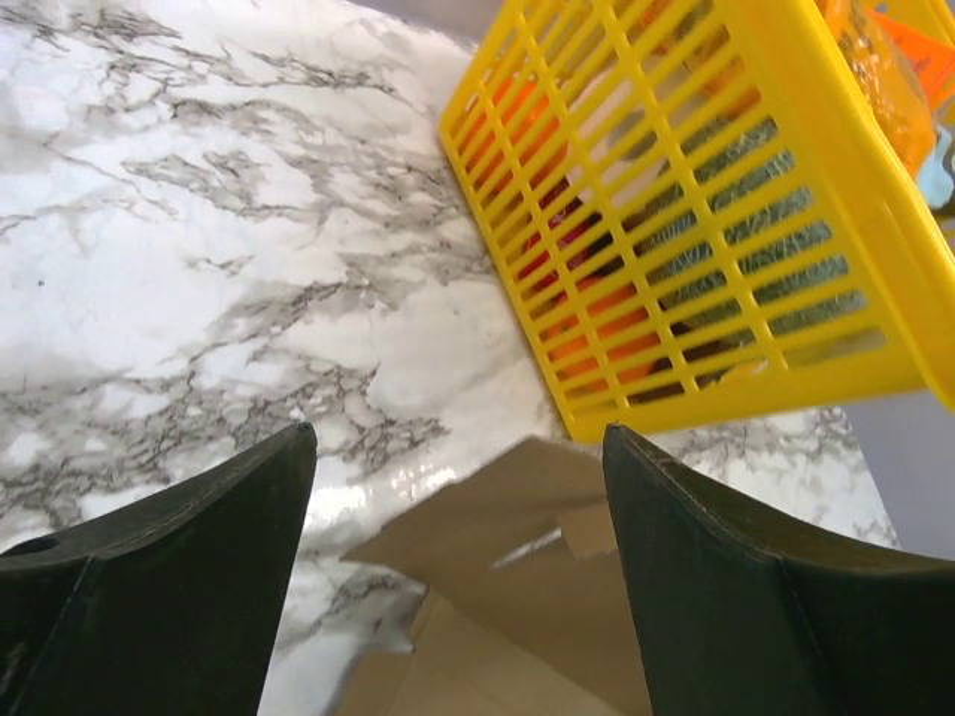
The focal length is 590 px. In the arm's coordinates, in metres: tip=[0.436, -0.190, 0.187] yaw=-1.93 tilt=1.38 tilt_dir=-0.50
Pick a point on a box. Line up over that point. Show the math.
Box: pixel (528, 634)
Spot straight below the gripper: (265, 536)
Error right in the picture ≈ 0.145 m
Error up in the picture ≈ -0.041 m
Picture right, in the arm's axes = (cos(yaw), sin(yaw)) = (cos(-1.93), sin(-1.93)) = (-0.352, -0.936)
Picture up, in the arm's axes = (-sin(yaw), cos(yaw)) = (0.936, -0.352)
Move = error right × picture right + error up × picture up = 0.145 × (-0.352, -0.936) + (-0.041) × (0.936, -0.352) = (-0.089, -0.121) m
Target = tip + move = (0.436, -0.190) + (-0.089, -0.121) = (0.347, -0.311) m
Distance to move = √((-0.089)² + (-0.121)²) = 0.150 m
Lined up already (within 0.02 m)? 0.150 ≥ 0.02, so no
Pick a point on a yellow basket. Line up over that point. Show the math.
Yellow basket: pixel (694, 282)
Spot straight below the gripper: (265, 536)
Error right in the picture ≈ 0.151 m
Error up in the picture ≈ 0.116 m
Picture right, in the arm's axes = (cos(yaw), sin(yaw)) = (cos(-1.93), sin(-1.93)) = (-0.352, -0.936)
Picture up, in the arm's axes = (-sin(yaw), cos(yaw)) = (0.936, -0.352)
Move = error right × picture right + error up × picture up = 0.151 × (-0.352, -0.936) + 0.116 × (0.936, -0.352) = (0.055, -0.182) m
Target = tip + move = (0.436, -0.190) + (0.055, -0.182) = (0.491, -0.372) m
Distance to move = √(0.055² + (-0.182)²) = 0.190 m
Lined up already (within 0.02 m)? 0.190 ≥ 0.02, so no
